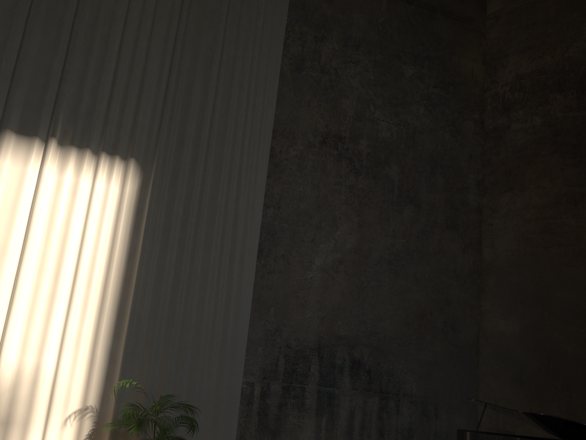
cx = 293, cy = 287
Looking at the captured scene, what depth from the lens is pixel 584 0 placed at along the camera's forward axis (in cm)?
888

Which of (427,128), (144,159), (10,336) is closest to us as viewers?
(10,336)

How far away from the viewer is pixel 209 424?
671 centimetres

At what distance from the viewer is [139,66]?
731cm

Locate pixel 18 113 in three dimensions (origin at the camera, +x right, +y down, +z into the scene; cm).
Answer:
(-364, -231, 666)

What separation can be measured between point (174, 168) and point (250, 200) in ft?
3.86

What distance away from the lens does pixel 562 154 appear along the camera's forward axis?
8.35m

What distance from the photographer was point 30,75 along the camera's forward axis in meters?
6.80

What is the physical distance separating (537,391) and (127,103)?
7388 millimetres

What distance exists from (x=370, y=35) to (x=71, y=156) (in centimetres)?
550

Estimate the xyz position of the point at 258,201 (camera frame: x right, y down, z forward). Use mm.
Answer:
(-507, -1290, 7494)

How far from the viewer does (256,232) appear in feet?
24.2

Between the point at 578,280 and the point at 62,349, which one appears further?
the point at 578,280

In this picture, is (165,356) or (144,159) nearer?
(165,356)

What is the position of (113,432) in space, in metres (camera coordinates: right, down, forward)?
(-2.24, 1.79, 6.27)

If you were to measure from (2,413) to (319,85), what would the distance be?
21.8 feet

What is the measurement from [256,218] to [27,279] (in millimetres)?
3139

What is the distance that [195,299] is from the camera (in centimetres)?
694

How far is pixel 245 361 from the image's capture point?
7.14 metres

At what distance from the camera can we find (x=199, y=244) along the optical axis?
7.07 m

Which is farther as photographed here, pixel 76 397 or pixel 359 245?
pixel 359 245

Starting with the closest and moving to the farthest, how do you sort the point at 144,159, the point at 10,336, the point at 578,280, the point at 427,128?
the point at 10,336 → the point at 144,159 → the point at 578,280 → the point at 427,128

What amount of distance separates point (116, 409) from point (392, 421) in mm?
3989
